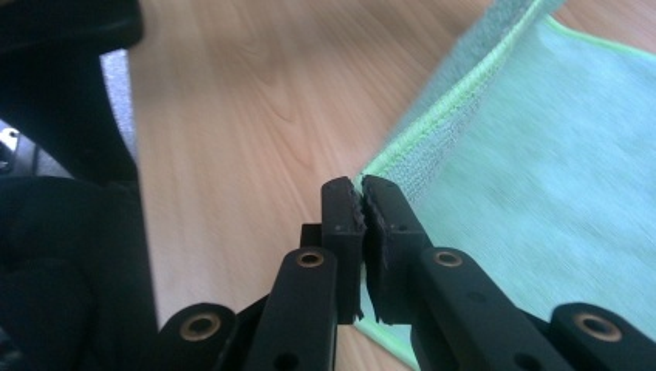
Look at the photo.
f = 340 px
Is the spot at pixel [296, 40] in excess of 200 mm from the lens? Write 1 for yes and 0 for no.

1

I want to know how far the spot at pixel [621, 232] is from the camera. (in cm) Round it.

17 cm

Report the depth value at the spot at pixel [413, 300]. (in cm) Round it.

7 cm

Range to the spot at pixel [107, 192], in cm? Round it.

22 cm

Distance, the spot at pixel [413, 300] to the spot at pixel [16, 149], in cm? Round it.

134 cm

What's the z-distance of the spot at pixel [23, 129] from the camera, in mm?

295 mm

